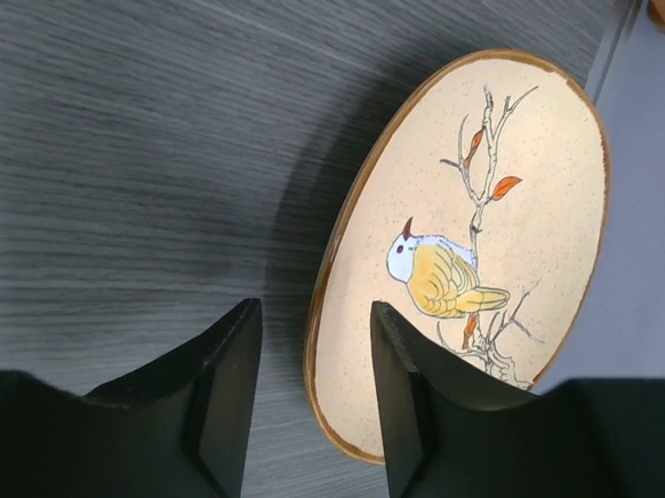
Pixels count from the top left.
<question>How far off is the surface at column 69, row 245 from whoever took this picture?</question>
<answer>It's about 13 centimetres away.</answer>
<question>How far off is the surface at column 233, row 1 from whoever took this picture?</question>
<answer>It's about 14 centimetres away.</answer>
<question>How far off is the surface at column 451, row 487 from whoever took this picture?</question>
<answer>It's about 6 centimetres away.</answer>
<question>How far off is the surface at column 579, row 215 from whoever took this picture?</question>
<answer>It's about 25 centimetres away.</answer>
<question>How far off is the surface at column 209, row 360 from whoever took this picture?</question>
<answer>It's about 9 centimetres away.</answer>
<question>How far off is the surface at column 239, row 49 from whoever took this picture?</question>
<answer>It's about 14 centimetres away.</answer>
